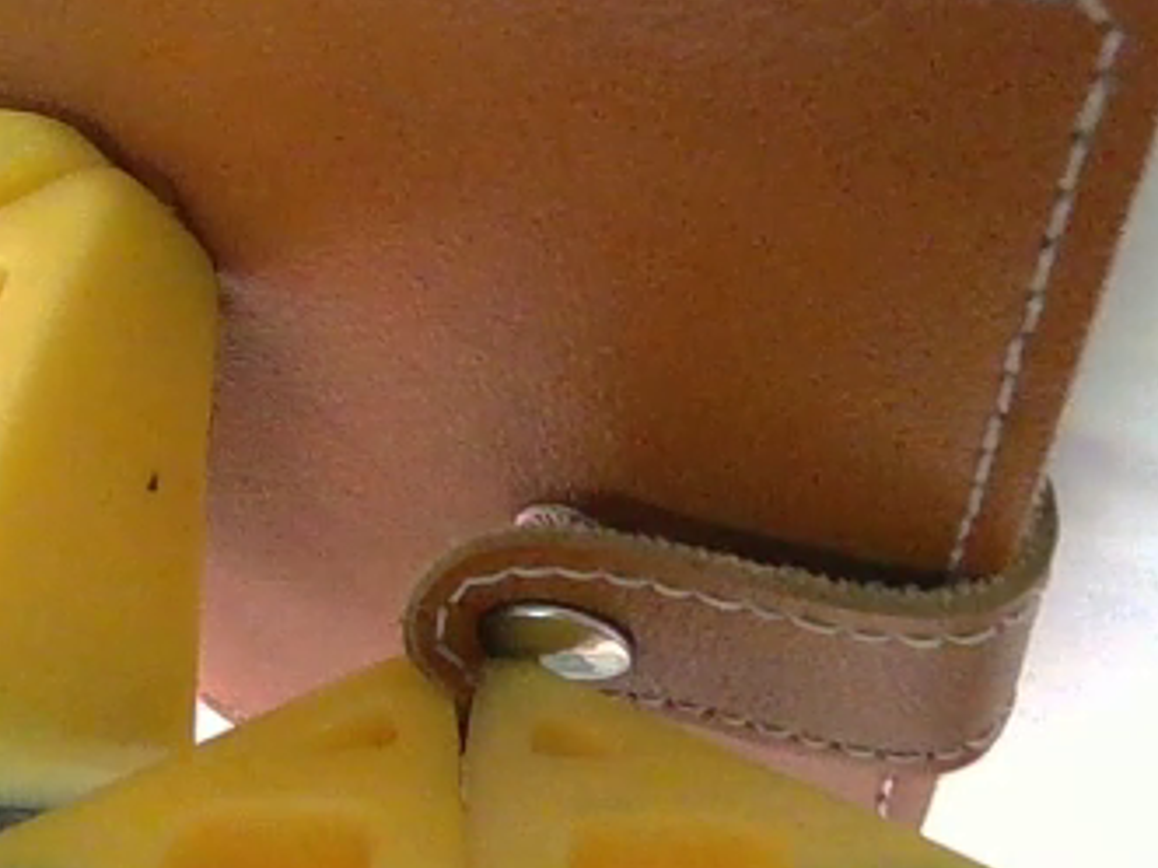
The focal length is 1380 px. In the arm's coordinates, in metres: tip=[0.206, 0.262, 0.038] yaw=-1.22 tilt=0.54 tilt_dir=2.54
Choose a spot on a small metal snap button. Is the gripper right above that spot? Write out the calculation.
Small metal snap button: at (551, 628)
Going straight down, the gripper lands at: (616, 443)
Offset right in the picture ≈ 0.004 m
Offset up in the picture ≈ 0.013 m, ignoring height (the point only appears below the landing spot because of the viewpoint)
Picture right, in the arm's axes = (cos(yaw), sin(yaw)) = (cos(-1.22), sin(-1.22)) = (0.344, -0.939)
Picture up, in the arm's axes = (-sin(yaw), cos(yaw)) = (0.939, 0.344)
Move = offset right × picture right + offset up × picture up = 0.004 × (0.344, -0.939) + 0.013 × (0.939, 0.344) = (0.014, 0.001) m
Target = tip + move = (0.206, 0.262) + (0.014, 0.001) = (0.220, 0.263) m
Distance to move = √(0.014² + 0.001²) = 0.014 m
Lined up (within 0.02 m)? 0.014 < 0.02, so yes
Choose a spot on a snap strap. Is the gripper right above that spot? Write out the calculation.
Snap strap: at (771, 621)
Going straight down, the gripper lands at: (616, 443)
Offset right in the picture ≈ 0.016 m
Offset up in the picture ≈ 0.019 m, ignoring height (the point only appears below the landing spot because of the viewpoint)
Picture right, in the arm's axes = (cos(yaw), sin(yaw)) = (cos(-1.22), sin(-1.22)) = (0.344, -0.939)
Picture up, in the arm's axes = (-sin(yaw), cos(yaw)) = (0.939, 0.344)
Move = offset right × picture right + offset up × picture up = 0.016 × (0.344, -0.939) + 0.019 × (0.939, 0.344) = (0.023, -0.008) m
Target = tip + move = (0.206, 0.262) + (0.023, -0.008) = (0.229, 0.254) m
Distance to move = √(0.023² + (-0.008)²) = 0.024 m
Lined up (within 0.02 m)? 0.024 ≥ 0.02, so no
